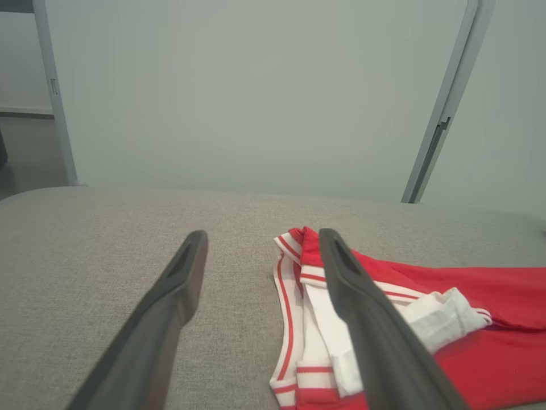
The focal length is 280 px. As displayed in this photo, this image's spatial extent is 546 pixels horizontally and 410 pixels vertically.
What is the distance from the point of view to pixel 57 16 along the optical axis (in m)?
0.585

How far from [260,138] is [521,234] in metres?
0.576

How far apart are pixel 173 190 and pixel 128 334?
17.25 inches

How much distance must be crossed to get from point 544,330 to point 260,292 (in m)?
0.276

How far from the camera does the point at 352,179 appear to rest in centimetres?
81.7

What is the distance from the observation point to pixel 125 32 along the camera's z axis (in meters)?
0.613

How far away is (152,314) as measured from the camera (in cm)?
6.5

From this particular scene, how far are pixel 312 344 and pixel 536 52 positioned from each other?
969mm

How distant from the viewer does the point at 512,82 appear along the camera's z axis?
743mm

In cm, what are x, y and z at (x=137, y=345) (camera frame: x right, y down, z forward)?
(-2.9, 3.0, 5.8)

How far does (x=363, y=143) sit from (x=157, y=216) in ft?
1.964

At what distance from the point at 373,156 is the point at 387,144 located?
4.9 cm

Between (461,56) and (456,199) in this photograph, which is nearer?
(461,56)

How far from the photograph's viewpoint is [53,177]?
1507mm

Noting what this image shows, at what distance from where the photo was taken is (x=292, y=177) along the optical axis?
79.6 centimetres

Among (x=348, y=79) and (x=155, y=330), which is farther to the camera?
(x=348, y=79)

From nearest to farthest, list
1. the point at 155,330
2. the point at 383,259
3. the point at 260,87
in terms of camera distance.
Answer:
the point at 155,330 → the point at 383,259 → the point at 260,87

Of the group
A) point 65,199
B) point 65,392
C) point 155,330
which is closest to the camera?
point 155,330

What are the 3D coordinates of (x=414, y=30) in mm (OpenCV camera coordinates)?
(341, -419, 678)

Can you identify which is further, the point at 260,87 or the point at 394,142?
the point at 394,142

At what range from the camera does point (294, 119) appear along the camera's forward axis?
0.732 metres

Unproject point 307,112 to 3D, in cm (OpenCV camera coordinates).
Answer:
(9.0, -23.7, 72.8)

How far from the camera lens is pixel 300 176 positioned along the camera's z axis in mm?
796
